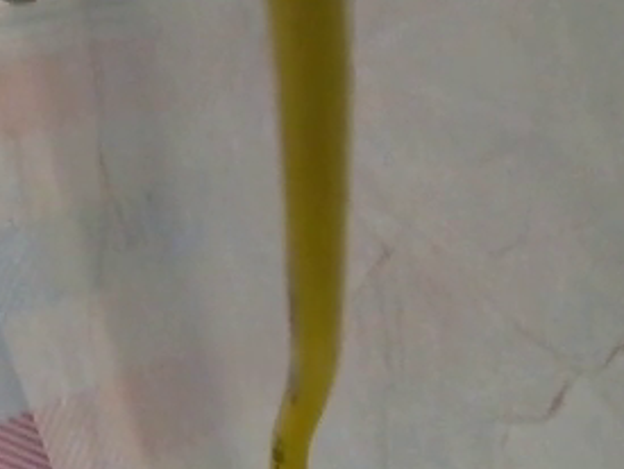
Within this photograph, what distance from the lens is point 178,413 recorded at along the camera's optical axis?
1.283 ft

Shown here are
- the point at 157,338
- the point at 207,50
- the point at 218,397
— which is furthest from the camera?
the point at 157,338

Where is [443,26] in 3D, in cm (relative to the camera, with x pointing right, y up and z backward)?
(2.5, 4.0, -17.0)

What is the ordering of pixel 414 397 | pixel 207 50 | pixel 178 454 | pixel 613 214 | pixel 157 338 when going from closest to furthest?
pixel 613 214 < pixel 414 397 < pixel 207 50 < pixel 157 338 < pixel 178 454

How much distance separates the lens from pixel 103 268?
1.407ft

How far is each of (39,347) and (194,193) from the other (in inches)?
15.18

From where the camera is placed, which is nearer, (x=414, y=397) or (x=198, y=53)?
(x=414, y=397)

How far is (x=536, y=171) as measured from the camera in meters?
0.161

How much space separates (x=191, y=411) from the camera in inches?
14.72

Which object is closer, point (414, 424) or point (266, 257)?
point (414, 424)

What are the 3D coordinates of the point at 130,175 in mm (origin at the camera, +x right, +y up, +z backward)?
(-72, 23, -351)

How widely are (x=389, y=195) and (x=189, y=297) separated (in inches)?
5.96

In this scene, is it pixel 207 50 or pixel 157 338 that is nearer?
pixel 207 50

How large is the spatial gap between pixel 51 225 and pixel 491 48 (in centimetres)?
37.8

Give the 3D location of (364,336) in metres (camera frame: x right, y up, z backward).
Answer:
(0.013, -0.026, -0.231)

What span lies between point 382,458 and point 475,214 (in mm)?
92

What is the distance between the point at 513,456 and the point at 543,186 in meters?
0.064

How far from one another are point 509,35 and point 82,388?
17.68 inches

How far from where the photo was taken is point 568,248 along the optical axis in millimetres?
160

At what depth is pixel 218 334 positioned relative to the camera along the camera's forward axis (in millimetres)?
321

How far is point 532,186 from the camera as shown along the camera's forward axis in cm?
16.3

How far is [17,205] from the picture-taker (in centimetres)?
56.0

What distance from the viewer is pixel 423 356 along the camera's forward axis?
0.211 metres
